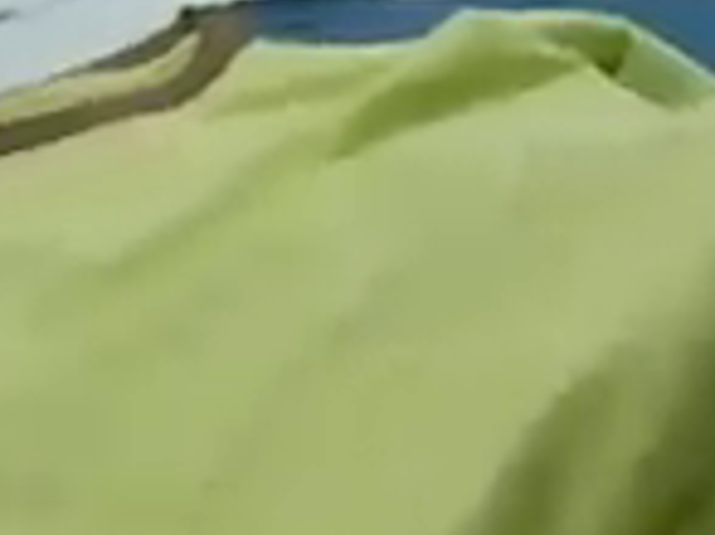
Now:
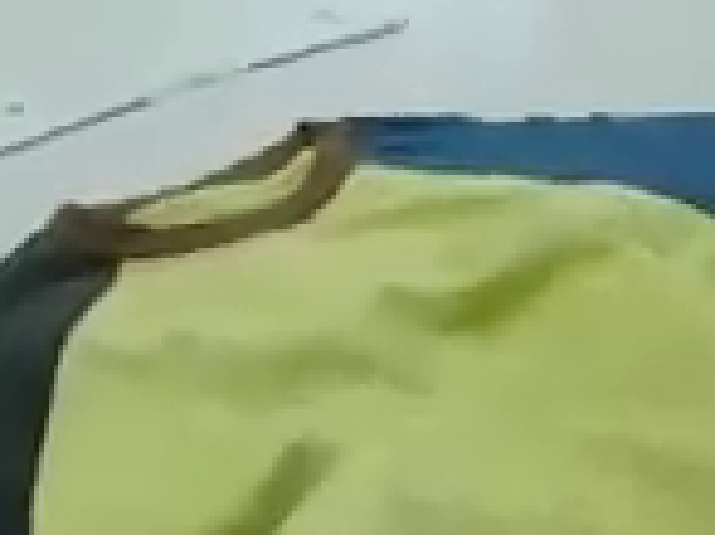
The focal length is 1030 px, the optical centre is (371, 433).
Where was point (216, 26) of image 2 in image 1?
out of view
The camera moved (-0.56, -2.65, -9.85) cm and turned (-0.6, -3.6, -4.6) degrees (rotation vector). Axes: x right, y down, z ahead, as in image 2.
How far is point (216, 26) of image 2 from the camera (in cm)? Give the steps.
Match in image 1: out of view, so can't triangulate
Depth ≈ 60.2 cm
